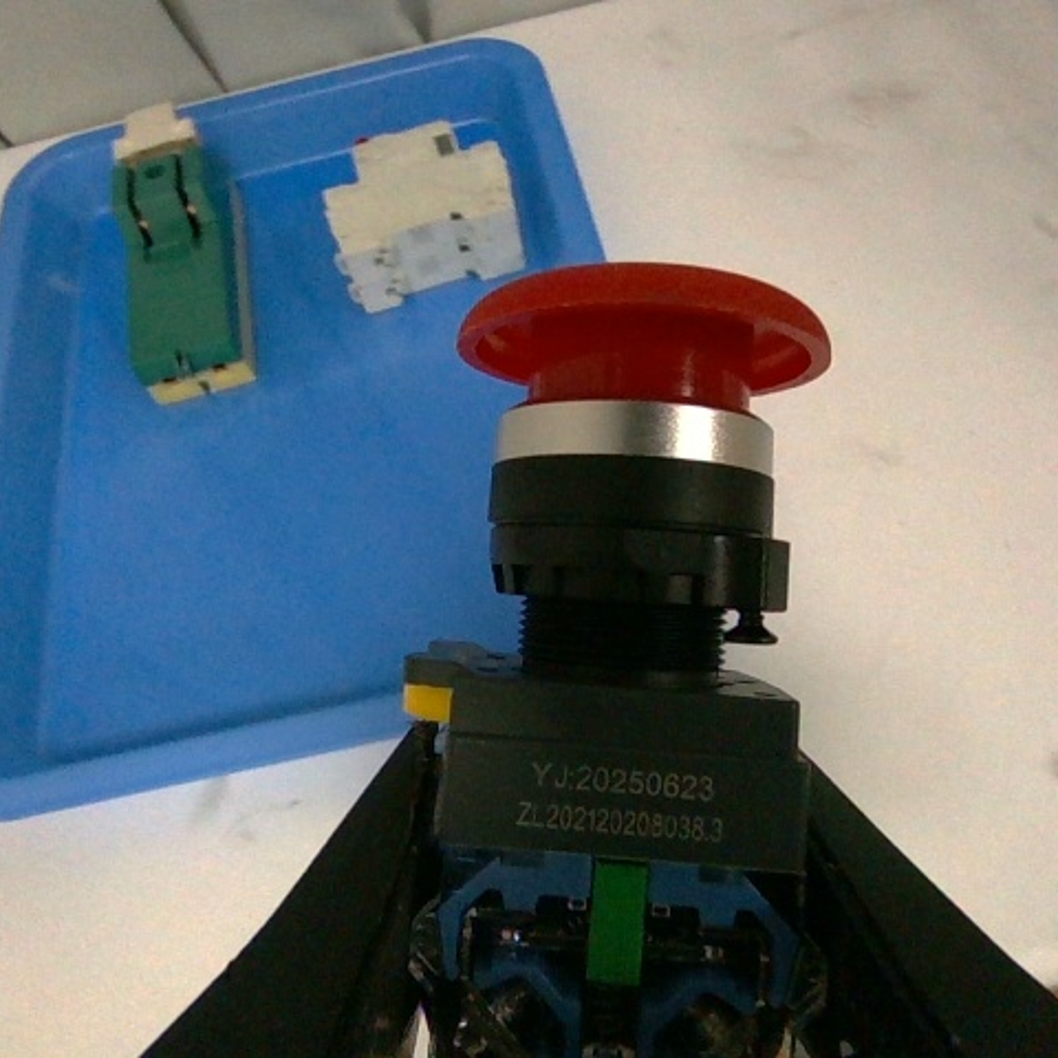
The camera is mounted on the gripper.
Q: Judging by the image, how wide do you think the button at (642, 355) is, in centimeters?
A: It measures about 1 cm.
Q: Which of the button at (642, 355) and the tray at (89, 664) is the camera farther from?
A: Looks like the tray.
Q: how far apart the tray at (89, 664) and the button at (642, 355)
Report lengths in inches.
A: Close to 12 in.
